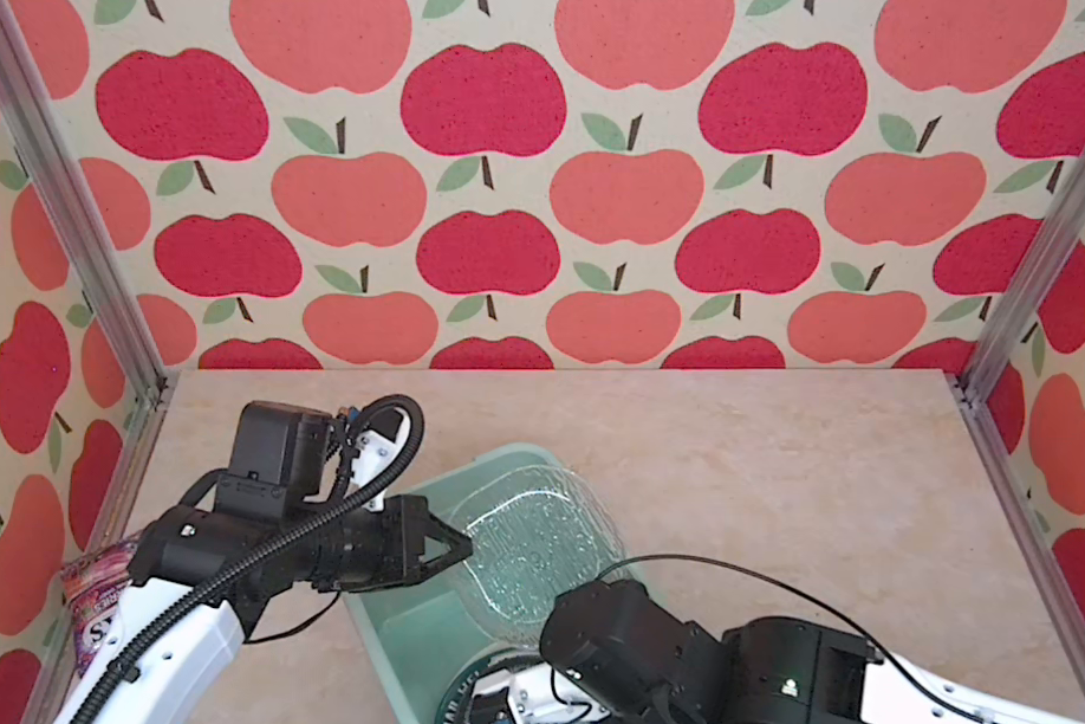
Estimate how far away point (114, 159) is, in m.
1.013
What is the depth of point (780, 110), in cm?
98.4
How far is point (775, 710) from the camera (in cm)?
44.9
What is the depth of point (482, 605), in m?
0.717
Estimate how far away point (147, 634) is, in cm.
48.3
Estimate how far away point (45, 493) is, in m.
1.024
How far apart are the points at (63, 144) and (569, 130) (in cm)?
58.0
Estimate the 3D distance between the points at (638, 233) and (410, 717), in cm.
67.7
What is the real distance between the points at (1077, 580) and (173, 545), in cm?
104.9
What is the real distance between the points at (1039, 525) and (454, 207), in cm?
85.9
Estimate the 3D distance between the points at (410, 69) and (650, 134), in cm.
28.1
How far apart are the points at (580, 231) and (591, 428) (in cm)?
26.4
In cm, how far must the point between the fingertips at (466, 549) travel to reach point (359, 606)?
12.1
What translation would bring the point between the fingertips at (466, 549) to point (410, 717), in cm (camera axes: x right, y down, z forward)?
-4.5, 13.7, -2.3
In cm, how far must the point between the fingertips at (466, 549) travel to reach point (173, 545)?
27.4
